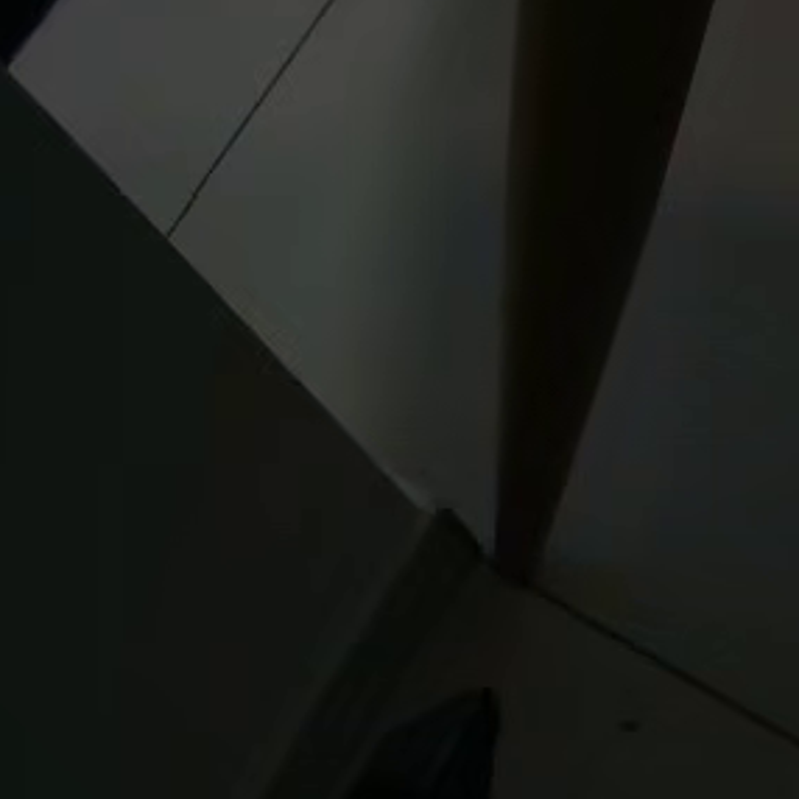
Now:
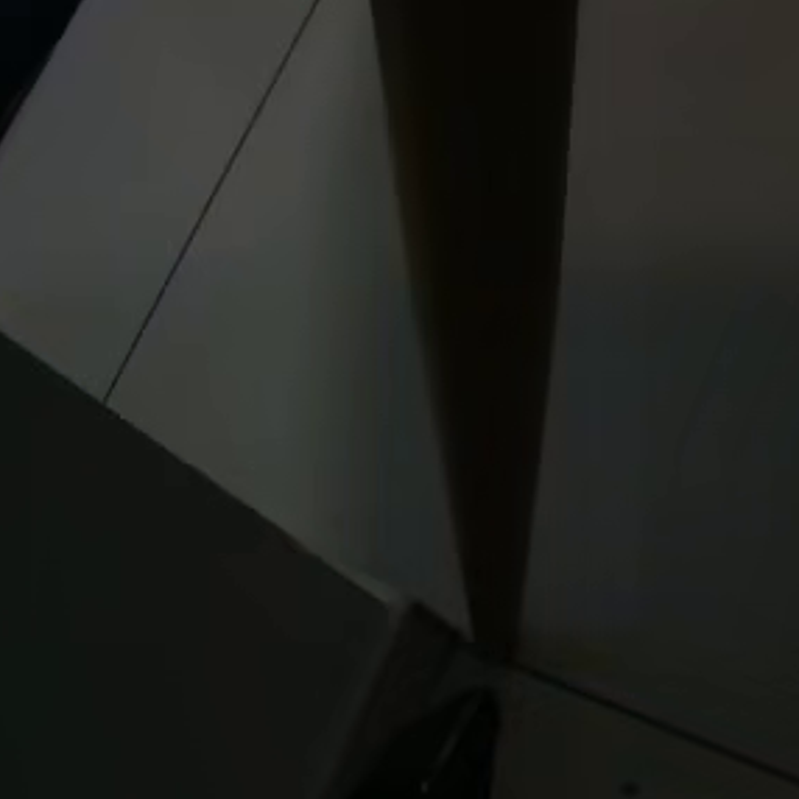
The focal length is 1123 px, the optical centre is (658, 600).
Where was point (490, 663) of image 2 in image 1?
[506, 581]
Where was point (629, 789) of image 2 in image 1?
[630, 726]
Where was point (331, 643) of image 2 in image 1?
[355, 536]
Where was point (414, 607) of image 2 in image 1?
[443, 514]
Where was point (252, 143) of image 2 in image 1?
[334, 17]
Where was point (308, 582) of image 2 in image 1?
[343, 469]
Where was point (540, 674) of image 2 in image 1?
[556, 599]
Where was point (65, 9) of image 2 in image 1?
out of view
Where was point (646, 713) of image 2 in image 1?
[657, 653]
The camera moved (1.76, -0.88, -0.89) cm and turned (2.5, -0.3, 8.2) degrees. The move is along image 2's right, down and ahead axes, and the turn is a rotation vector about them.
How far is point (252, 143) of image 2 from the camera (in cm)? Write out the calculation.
Same point in image 1: (334, 17)
Lens distortion: too large to triangulate
Depth ≈ 85.3 cm
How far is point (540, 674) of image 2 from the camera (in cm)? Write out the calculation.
Same point in image 1: (556, 599)
Lens distortion: small
Without the rotation = (556, 599) rotated by (-2.5, 0.3, -8.2) degrees = (566, 662)
Parallax in x = 566 - 540 = 26 px
Pixels from centre = 566 - 658 = -92 px
Depth = (focal length × move right - pixels from centre × move ahead) / parallax = (1123 × 1.76 - (-92) × (-0.89)) / 26 = (1976.48 - 81.88) / 26 = 1894.6 / 26 = 72.9 cm
